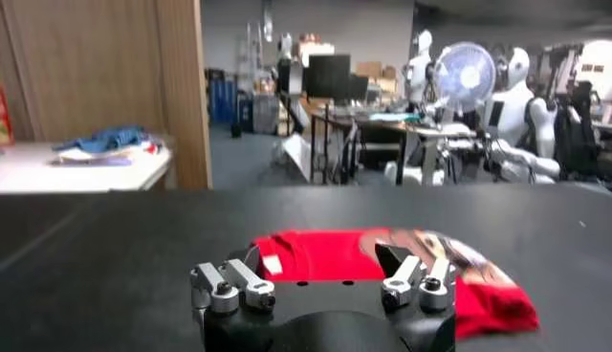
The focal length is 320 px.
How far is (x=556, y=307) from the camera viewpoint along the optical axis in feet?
1.19

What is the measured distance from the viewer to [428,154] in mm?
1863

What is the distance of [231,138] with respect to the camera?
568.6 cm

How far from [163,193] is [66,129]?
94.0cm

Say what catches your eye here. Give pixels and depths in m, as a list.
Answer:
- shirt [335, 256]: 0.391 m

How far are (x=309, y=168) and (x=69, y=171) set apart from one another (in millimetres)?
2680

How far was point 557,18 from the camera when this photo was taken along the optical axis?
6.00 m

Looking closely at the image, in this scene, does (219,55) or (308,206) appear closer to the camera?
(308,206)

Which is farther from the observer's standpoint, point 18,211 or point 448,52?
point 448,52

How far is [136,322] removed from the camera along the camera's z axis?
1.017 feet

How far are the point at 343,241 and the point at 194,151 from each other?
2.876 feet

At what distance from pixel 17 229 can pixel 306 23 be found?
728.7 cm

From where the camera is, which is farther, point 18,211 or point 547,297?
point 18,211

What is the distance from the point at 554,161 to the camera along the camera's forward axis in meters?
1.71

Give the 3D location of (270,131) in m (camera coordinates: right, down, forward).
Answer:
(-0.722, -0.904, 6.222)

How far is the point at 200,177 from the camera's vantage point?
1.15 m

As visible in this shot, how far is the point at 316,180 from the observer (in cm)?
339.3

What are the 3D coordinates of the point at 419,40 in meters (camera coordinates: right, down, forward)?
(1.005, -1.217, 2.786)
